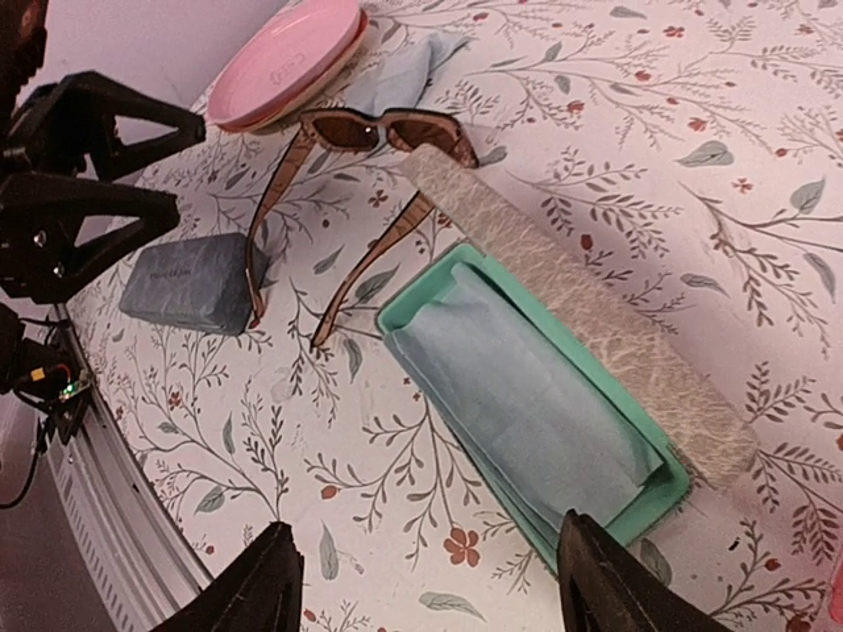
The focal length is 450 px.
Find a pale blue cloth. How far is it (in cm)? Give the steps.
Position in the image: (524, 414)
Opposite edges: (470, 456), (565, 361)
Size in the image = sqrt((565 - 470)**2 + (456 - 361)**2) = 134 px
True size ~ 5.7 cm
Distance from the camera = focal length * true size / size in the image = 450 * 5.7 / 134 = 19.1 cm
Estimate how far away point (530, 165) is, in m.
0.248
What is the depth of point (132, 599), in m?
0.244
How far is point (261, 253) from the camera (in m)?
0.304
